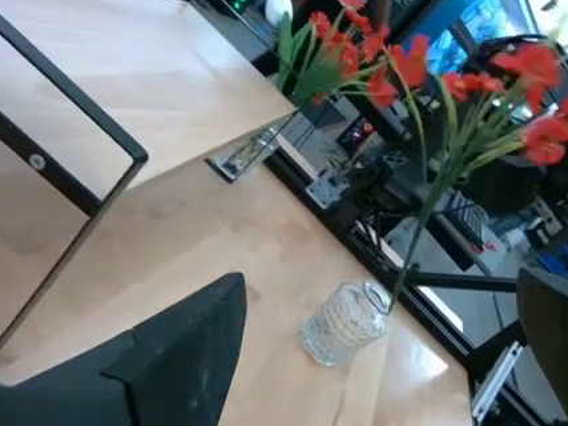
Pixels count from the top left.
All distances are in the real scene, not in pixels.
Between the point at (x=245, y=195) and the point at (x=397, y=276), the distance is 0.309 m.
With the point at (x=245, y=195) set to zero depth, the point at (x=397, y=276) sits at 0.106 m.
Relative to the camera, the point at (x=311, y=422) sits at a depth of 0.419 m.
The distance from the camera to the point at (x=173, y=43) is 0.421 m.
In this image, the point at (x=460, y=248) is behind the point at (x=381, y=381) by roughly 0.614 m.
